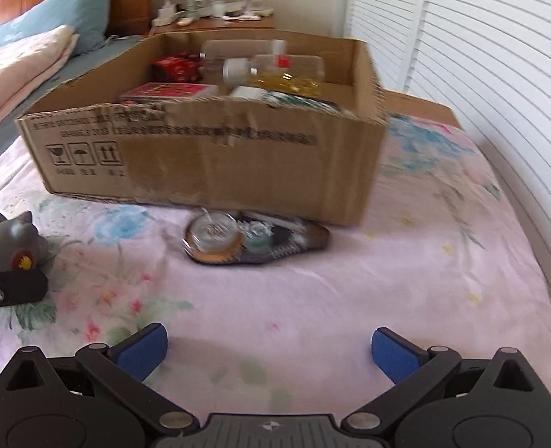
How far is the surface at 64,206 from where the picture was taken, in centimetres?
20.6
From this vantage point, how far off is the surface at 224,182, in centimetres?
18.4
Does the gap between the lens and the surface at 243,409 exceed 30 cm?
Nope
How far away does the surface at 421,243 sit from the point where this was shot, in centimetres?
19.3
How far does the camera sit from the surface at 459,432, in centimetres?
4.4
camera to the surface at 315,33 distance pls
Report lengths in centimetres.
128.6
I'd like to know the distance between the surface at 64,206 and the surface at 111,77. Report lengths in centimetres.
15.0
